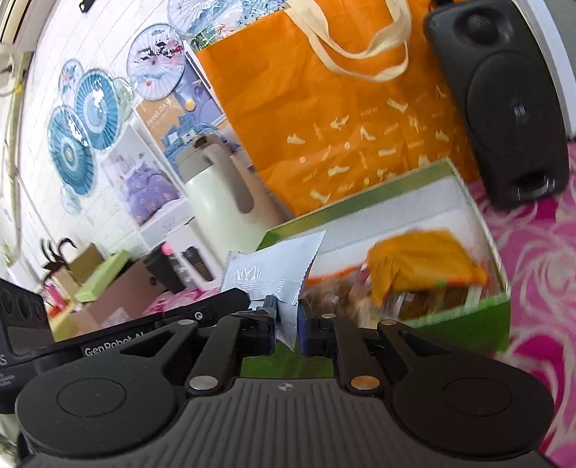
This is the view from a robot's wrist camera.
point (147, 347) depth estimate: 0.07m
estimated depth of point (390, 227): 0.34m
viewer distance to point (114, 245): 0.77m
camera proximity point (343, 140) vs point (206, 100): point (343, 140)
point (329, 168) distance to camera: 0.36m
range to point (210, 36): 0.36m
